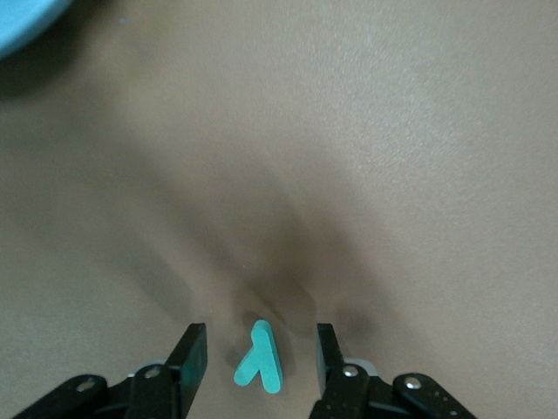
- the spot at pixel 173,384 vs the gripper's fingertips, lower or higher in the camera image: lower
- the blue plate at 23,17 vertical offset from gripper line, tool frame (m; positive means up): 0.138
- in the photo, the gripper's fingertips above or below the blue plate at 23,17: below
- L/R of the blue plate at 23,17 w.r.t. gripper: left
